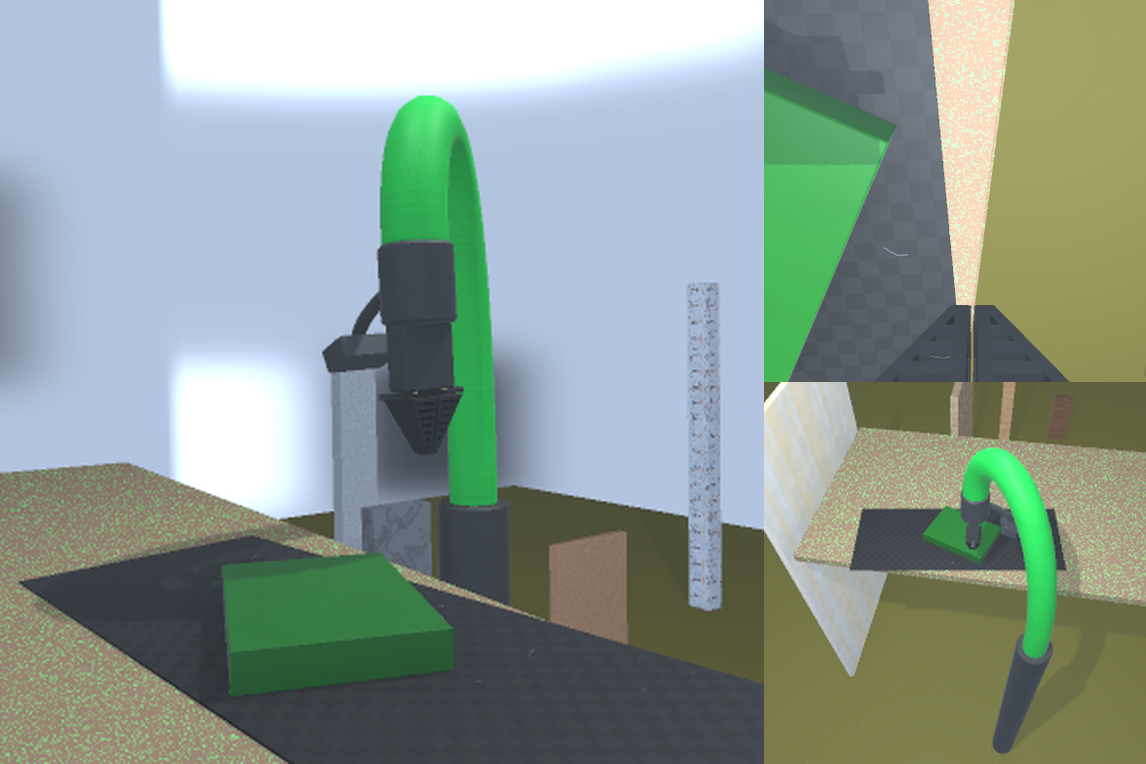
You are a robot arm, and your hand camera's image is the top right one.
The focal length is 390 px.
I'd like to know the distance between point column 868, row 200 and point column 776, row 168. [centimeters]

5.3 cm

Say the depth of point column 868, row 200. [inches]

8.7 in

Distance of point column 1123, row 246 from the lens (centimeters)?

135.4 cm

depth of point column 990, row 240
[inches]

53.0 in

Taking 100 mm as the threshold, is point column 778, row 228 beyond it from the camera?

yes

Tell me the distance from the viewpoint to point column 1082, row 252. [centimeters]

136.8 cm

